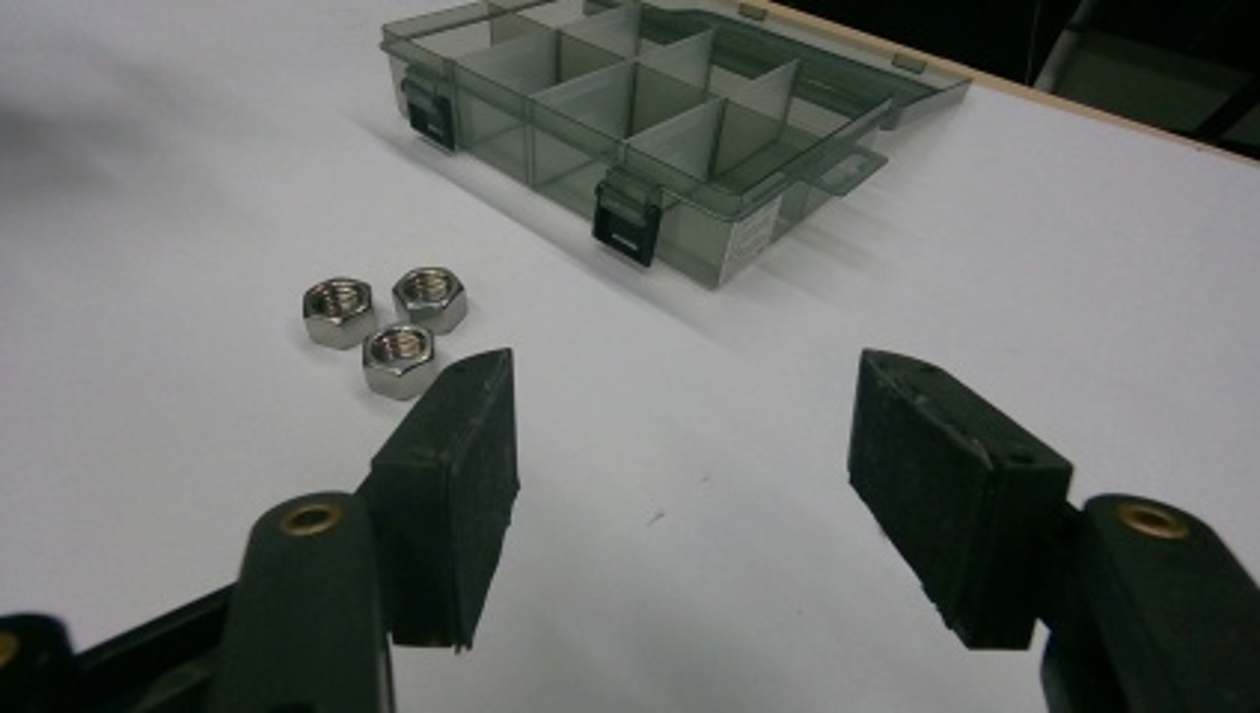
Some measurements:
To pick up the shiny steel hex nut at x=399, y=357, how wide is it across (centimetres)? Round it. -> 2 cm.
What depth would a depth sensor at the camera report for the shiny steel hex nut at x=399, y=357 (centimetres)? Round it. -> 20 cm.
